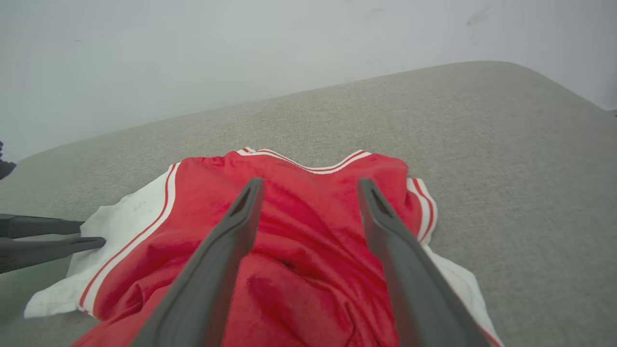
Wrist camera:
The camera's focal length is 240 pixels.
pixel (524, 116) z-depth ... 0.249 meters
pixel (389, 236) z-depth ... 0.078 meters
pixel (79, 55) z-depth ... 0.514 meters
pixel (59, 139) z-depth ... 0.668 meters
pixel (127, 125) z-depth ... 0.636 meters
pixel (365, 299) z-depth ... 0.125 meters
